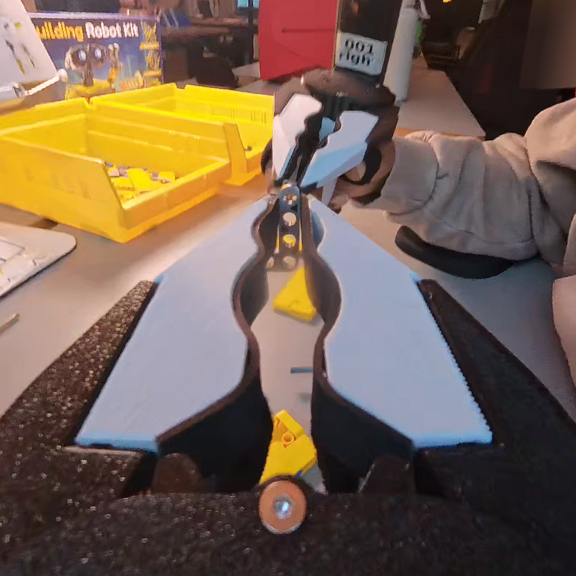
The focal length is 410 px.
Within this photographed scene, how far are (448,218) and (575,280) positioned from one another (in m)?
0.123

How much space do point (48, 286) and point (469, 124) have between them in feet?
2.605

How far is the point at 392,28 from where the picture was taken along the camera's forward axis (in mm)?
284

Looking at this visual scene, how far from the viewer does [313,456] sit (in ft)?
0.858

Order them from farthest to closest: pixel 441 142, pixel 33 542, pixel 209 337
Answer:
pixel 441 142 → pixel 209 337 → pixel 33 542

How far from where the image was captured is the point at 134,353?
3.16 inches

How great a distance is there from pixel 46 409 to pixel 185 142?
58.6cm

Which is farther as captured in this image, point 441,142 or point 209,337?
point 441,142

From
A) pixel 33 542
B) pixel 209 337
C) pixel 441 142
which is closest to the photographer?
pixel 33 542

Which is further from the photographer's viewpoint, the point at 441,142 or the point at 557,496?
the point at 441,142

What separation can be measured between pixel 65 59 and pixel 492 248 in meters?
0.669

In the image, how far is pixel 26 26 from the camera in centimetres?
40.3

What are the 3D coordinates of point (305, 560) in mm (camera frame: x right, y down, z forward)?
(2, 31, 51)

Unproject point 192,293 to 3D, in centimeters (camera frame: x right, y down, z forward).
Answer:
(-2.1, 0.1, 9.4)

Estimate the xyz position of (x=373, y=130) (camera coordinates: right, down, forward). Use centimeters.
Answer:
(5.8, -10.8, 27.0)

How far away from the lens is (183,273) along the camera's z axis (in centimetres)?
9.9

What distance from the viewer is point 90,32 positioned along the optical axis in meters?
0.630

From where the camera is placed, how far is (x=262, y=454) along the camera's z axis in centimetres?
26.3

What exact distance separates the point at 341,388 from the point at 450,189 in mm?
376

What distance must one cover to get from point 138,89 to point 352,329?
816mm

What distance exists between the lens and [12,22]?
1.273 ft

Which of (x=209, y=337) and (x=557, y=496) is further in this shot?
(x=209, y=337)

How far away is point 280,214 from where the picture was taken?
0.440ft
